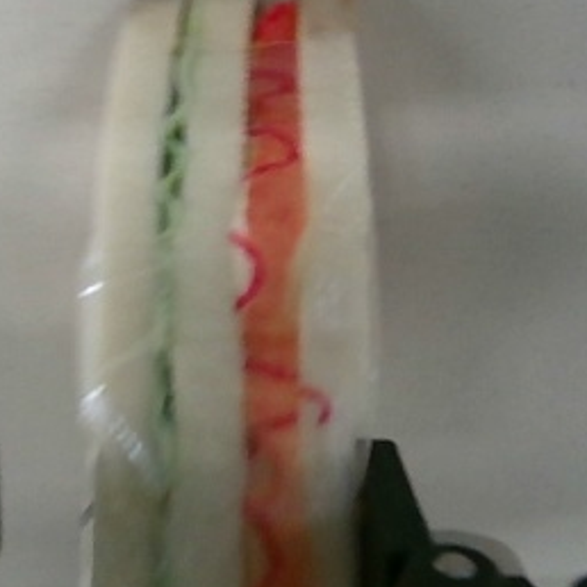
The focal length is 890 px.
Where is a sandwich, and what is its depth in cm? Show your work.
Location: (233, 312)
Opposite edges: (79, 352), (375, 358)
Size in the image = √((375 - 79)² + (358 - 352)²) = 296 px
Real size ≈ 4.6 cm
Depth = focal length × real size / size in the image = 890 × 4.6 / 296 = 13.8 cm
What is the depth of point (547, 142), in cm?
19.9
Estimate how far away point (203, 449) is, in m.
0.13
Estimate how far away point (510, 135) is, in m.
0.20
